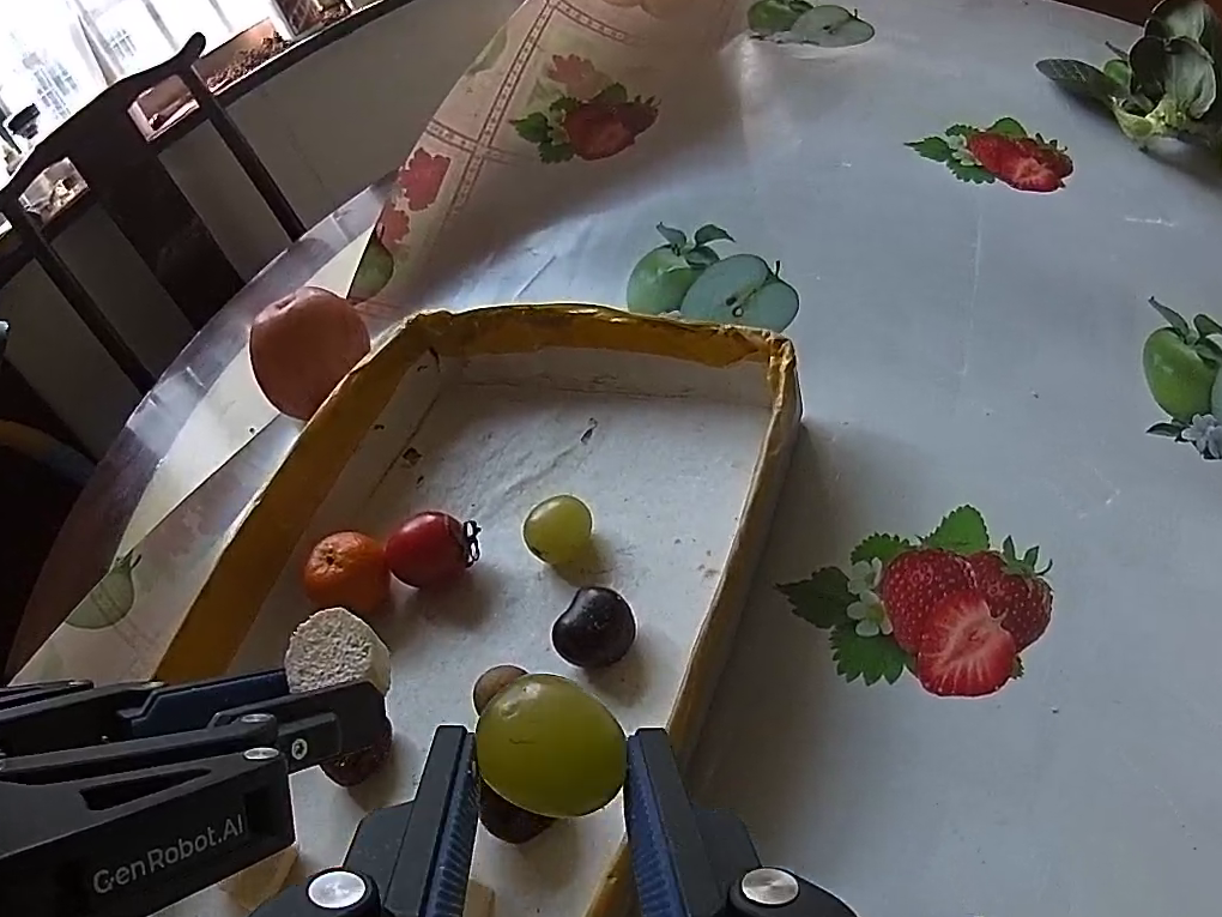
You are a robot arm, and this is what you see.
If this picture were rotated 90 degrees counterclockwise, which of the red tomato near 429,548 or the green grape near 549,748 would be further left?
A. the green grape
B. the red tomato
B
If the picture were flipped upside down, would the red tomato near 429,548 be above the green grape near 549,748?
A. yes
B. no
B
In a camera frame with z pointing forward, is the z-offset from the green grape near 549,748 to the red tomato near 429,548 positive or negative?
A. negative
B. positive
B
